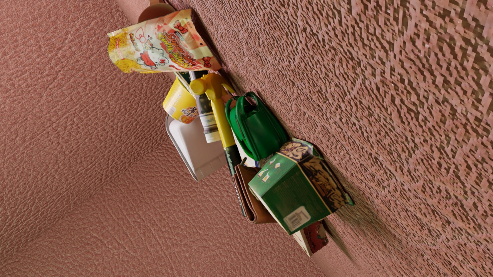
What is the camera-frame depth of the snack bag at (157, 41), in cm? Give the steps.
Opposite edges: (108, 55), (211, 50)
Actual size across the view ≈ 19.4 cm
Size in the image = √((211 - 108)² + (55 - 50)²) = 103 px
Focal length ≈ 350 px
Depth = focal length × actual size / size in the image = 350 × 19.4 / 103 = 65.9 cm
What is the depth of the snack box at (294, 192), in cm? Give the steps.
Opposite edges: (274, 153), (321, 220)
Actual size across the view ≈ 12.5 cm
Size in the image = √((321 - 274)² + (220 - 153)²) = 82 px
Depth = focal length × actual size / size in the image = 350 × 12.5 / 82 = 53.4 cm
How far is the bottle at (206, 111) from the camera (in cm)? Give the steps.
Opposite edges: (197, 70), (212, 142)
Actual size across the view ≈ 15.5 cm
Size in the image = √((212 - 197)² + (142 - 70)²) = 74 px
Depth = focal length × actual size / size in the image = 350 × 15.5 / 74 = 73.3 cm
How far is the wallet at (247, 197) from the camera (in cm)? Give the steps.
Opposite edges: (244, 158), (264, 223)
Actual size across the view ≈ 12.4 cm
Size in the image = √((264 - 244)² + (223 - 158)²) = 68 px
Depth = focal length × actual size / size in the image = 350 × 12.4 / 68 = 63.8 cm
